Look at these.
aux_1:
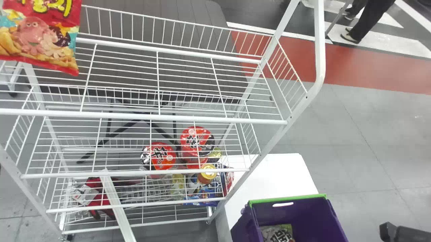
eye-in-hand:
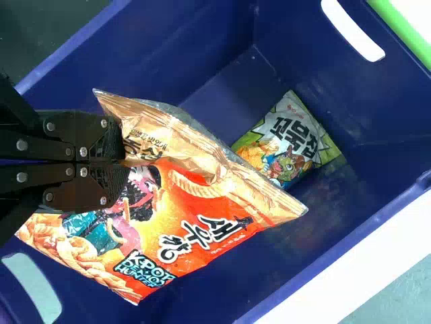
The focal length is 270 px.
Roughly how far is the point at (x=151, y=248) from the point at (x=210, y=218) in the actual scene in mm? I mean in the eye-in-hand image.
49 mm
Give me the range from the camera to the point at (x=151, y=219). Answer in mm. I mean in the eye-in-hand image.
182 mm
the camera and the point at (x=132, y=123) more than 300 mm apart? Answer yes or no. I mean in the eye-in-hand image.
no
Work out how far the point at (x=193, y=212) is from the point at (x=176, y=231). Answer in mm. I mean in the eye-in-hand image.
18 mm
